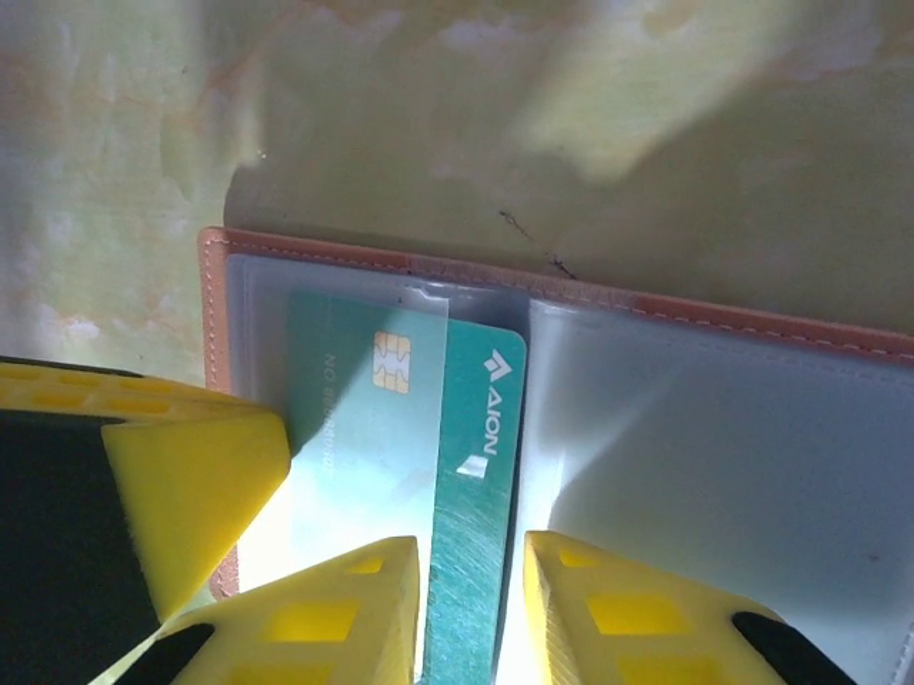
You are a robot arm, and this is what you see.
After mirroring the image top-to-bottom, is the card holder seen at x=734, y=460 on the right or left side?

right

Should a centred tool travel away from or towards the left side of the frame to grab the card holder seen at x=734, y=460?

away from

